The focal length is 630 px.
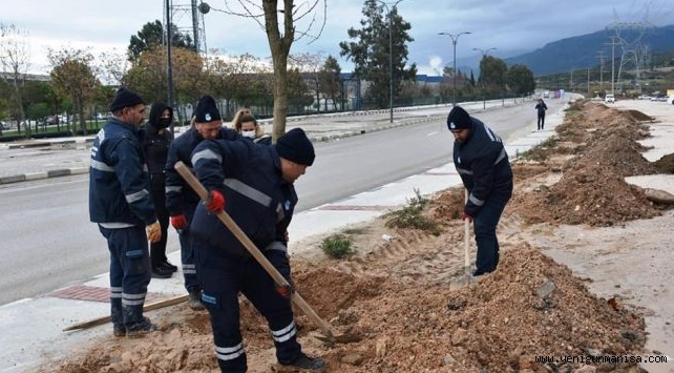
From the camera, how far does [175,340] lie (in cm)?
467

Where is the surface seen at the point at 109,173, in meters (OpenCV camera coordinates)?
(-1.67, -0.09, 4.65)

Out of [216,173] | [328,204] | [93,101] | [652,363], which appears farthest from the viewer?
[93,101]

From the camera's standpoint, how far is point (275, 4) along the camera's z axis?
6.24 meters

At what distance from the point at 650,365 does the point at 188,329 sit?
3.28m

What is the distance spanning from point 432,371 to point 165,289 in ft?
11.1

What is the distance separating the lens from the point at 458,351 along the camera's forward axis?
3.66 metres

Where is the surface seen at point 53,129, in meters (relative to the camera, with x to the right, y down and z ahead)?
(-21.43, -4.28, 47.65)

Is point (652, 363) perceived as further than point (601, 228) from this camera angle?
No

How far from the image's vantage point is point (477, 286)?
16.0 feet

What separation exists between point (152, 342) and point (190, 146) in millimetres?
1482

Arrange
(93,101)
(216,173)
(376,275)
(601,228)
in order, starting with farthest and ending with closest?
(93,101) → (601,228) → (376,275) → (216,173)

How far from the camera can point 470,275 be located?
19.1 ft

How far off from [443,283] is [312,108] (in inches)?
2388

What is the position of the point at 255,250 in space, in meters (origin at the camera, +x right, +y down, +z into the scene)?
(-0.44, 0.35, 3.45)

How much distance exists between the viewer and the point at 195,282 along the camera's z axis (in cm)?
538

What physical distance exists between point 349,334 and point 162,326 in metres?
1.63

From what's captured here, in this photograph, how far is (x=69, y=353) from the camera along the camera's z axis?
14.9 ft

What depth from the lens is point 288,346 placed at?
389cm

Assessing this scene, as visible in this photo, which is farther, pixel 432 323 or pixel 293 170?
pixel 432 323

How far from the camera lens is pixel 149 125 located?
5886 mm

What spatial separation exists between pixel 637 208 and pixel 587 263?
2619 millimetres

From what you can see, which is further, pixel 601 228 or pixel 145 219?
pixel 601 228
